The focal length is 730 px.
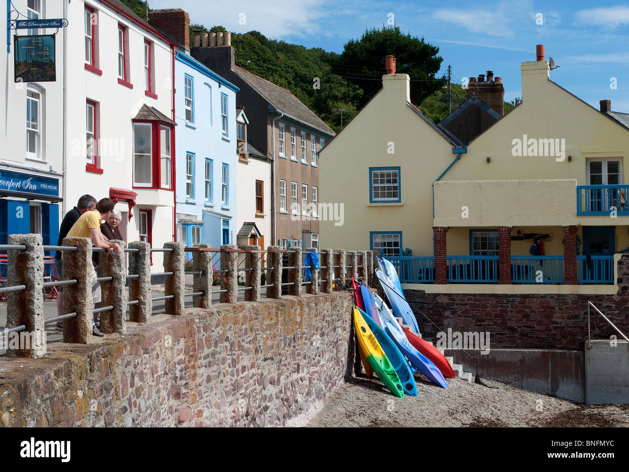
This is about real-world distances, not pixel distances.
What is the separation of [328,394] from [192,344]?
668 cm

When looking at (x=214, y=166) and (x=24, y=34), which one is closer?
(x=24, y=34)

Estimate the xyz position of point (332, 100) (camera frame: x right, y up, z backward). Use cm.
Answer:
(129, 984, -5278)

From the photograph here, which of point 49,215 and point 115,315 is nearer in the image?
point 115,315

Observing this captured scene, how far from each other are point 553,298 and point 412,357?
7.30 m

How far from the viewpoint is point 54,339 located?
7479 millimetres

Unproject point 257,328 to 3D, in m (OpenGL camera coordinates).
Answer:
(-0.88, -1.42, -11.26)

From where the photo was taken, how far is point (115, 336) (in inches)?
286

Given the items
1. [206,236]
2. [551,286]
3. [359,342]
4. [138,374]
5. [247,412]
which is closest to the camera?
[138,374]

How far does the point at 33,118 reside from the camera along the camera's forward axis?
62.1 feet

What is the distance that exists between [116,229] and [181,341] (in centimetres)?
156

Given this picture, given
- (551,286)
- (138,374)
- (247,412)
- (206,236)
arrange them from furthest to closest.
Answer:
(206,236) → (551,286) → (247,412) → (138,374)

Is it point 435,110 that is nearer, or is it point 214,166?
point 214,166

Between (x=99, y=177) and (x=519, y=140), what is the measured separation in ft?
46.2

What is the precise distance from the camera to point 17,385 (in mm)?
5195

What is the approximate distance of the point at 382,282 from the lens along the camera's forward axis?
21.7m

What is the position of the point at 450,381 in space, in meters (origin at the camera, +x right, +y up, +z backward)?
(3.43, -3.66, -18.35)

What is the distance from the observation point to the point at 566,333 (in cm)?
2250

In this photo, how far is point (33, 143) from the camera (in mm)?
18887

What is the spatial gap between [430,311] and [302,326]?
10.6 m

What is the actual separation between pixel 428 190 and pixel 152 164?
9.62 metres

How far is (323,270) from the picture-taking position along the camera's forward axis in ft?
56.3

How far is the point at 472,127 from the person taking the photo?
98.2 ft
